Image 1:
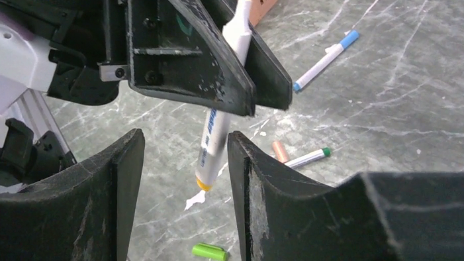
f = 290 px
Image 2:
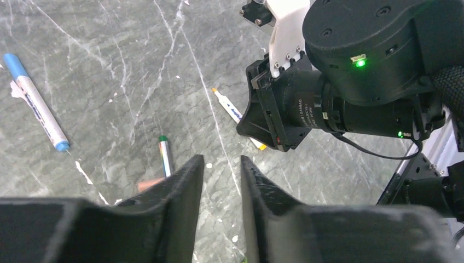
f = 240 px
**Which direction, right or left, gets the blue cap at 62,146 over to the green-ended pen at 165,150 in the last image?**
right

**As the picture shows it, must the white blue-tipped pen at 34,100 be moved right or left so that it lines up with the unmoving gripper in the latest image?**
right

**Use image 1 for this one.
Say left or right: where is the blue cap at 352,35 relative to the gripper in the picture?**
right

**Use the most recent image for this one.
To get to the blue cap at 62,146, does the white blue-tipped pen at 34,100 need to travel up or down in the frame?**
down

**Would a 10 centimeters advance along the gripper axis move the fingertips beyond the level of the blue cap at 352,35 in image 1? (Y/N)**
N

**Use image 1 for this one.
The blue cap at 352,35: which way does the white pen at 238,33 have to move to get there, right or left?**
right

